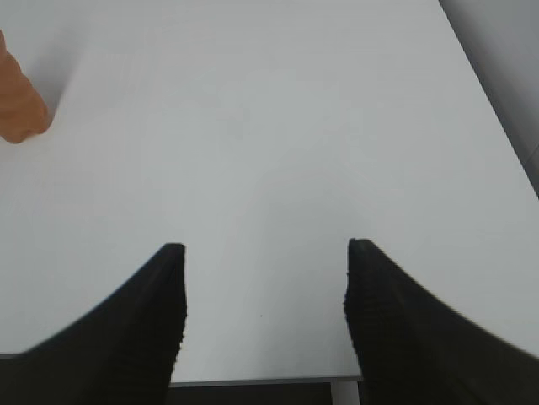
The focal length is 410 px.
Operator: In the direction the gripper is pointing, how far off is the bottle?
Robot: Roughly 12.8 inches
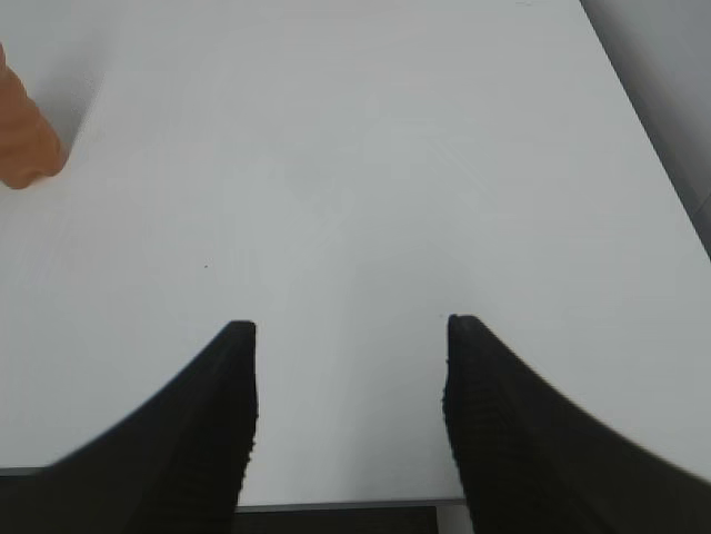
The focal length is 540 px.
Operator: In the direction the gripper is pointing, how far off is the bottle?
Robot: Roughly 12.8 inches
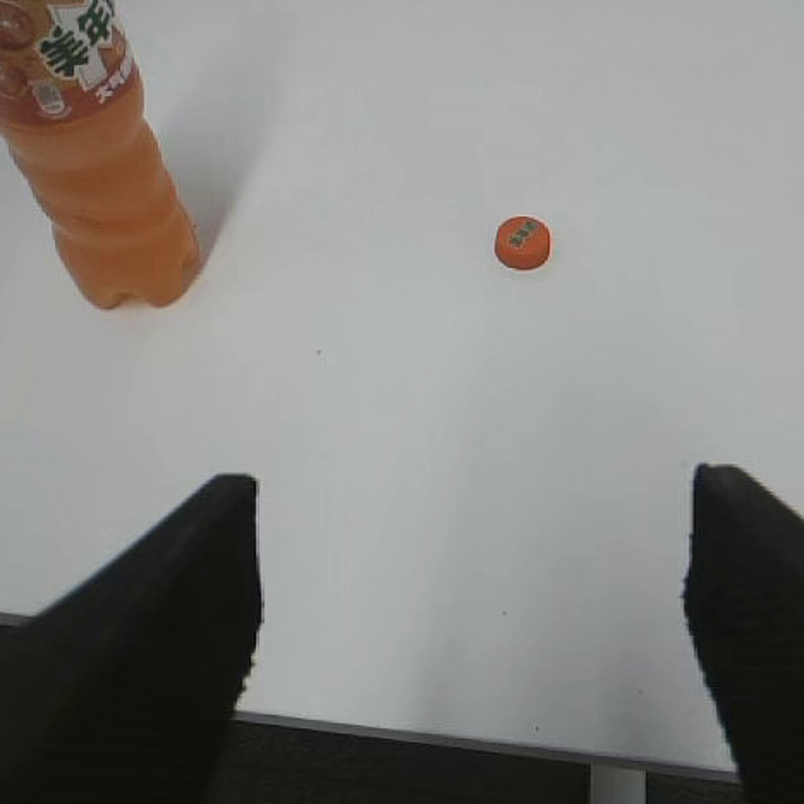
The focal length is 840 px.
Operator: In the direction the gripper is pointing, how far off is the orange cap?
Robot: Roughly 12.8 inches
